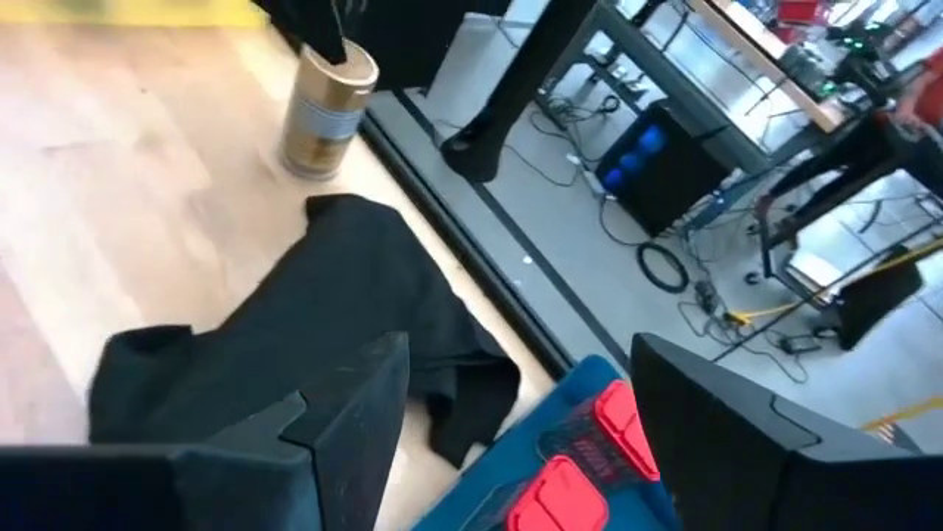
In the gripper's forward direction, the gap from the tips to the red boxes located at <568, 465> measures 141 mm.
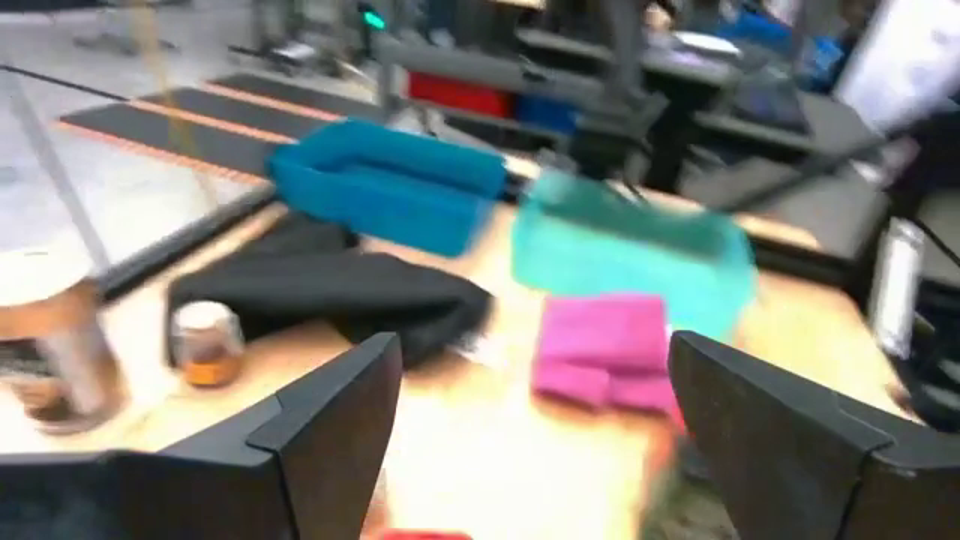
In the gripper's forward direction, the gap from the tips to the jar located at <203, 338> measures 210 mm.
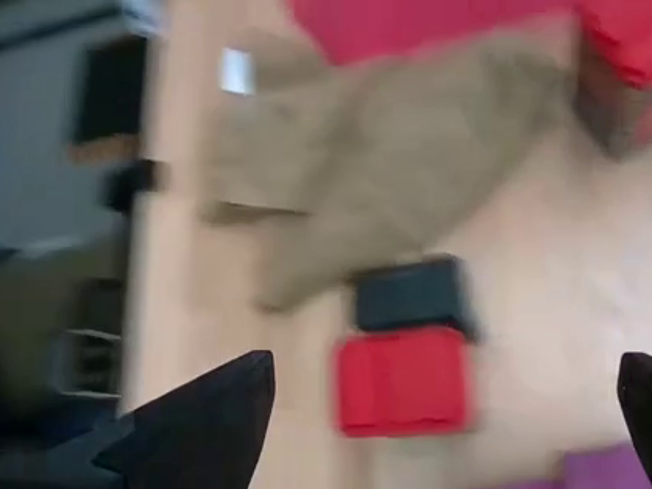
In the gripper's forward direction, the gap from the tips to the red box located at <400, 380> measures 107 mm.
